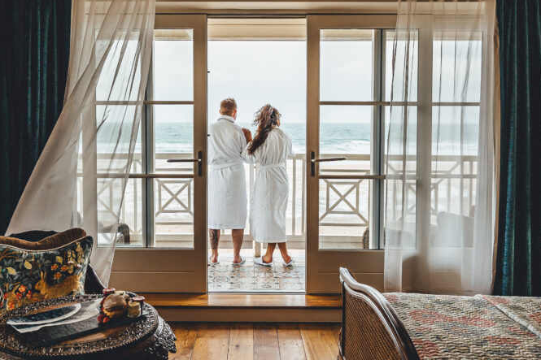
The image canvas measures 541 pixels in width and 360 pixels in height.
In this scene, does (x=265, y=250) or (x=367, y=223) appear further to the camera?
(x=265, y=250)

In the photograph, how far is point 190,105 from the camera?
3.48 m

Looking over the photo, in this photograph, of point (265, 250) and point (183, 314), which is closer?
point (183, 314)

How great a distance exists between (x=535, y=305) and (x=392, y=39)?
2.01 metres

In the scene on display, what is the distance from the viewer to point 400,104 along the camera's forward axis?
11.0ft

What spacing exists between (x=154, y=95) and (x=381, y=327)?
2318 mm

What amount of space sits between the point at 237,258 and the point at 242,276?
1.23 ft

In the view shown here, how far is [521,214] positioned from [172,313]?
2.36 meters

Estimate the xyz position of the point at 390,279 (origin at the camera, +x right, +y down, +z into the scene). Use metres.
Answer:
(0.78, 0.65, 3.44)

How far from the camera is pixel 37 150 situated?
3198 mm

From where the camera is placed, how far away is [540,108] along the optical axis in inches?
130

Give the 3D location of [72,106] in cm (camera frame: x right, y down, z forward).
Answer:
(-125, -46, 315)

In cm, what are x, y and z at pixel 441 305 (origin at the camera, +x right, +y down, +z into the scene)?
(70, 51, 217)

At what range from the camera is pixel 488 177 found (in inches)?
132

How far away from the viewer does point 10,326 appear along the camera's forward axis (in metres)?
1.85

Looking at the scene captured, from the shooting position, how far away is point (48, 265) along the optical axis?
91.3 inches

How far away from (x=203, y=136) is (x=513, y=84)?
2.04m

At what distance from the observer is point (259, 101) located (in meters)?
6.87

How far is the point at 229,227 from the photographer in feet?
15.2

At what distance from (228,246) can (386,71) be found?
2752 mm
